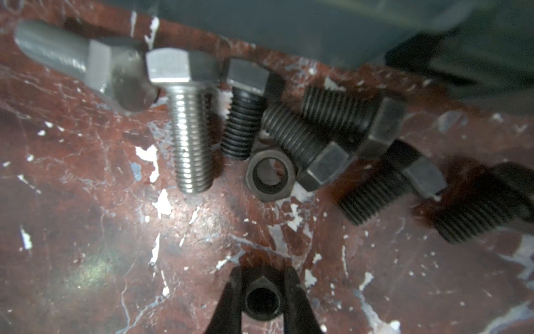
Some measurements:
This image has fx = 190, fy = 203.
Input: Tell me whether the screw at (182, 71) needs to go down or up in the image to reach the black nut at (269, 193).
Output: down
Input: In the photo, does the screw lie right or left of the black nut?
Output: left
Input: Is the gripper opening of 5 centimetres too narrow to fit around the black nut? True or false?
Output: False
